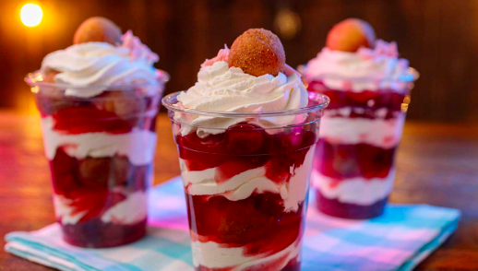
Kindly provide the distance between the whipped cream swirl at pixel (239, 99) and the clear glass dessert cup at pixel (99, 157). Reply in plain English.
Approximately 5.4 in.
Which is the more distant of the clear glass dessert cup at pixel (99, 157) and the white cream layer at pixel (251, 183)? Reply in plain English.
The clear glass dessert cup is deeper.
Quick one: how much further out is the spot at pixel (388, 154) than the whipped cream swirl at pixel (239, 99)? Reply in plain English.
Approximately 6.6 in.
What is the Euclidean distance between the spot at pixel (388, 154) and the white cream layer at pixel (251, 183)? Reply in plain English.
Straight line: 8.1 in.
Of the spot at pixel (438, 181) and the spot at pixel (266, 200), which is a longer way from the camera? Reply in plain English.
Farther: the spot at pixel (438, 181)
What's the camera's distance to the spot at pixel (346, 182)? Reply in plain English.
Depth: 23.9 in.
